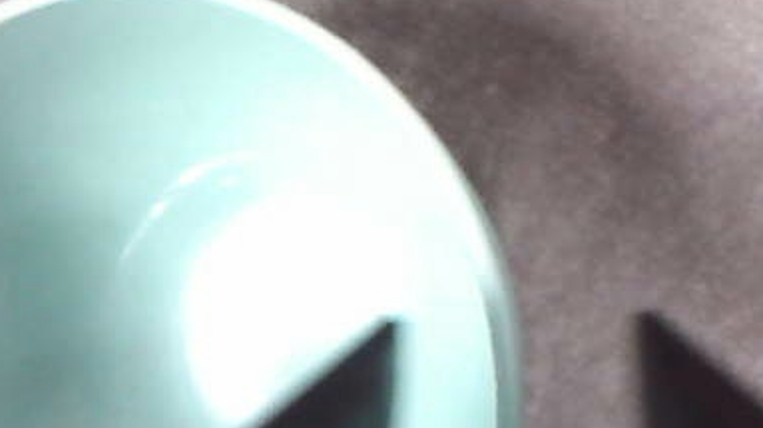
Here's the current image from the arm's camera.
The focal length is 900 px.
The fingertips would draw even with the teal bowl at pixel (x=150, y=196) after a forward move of 51 mm.
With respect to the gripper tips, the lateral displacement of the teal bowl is 70 mm to the left.
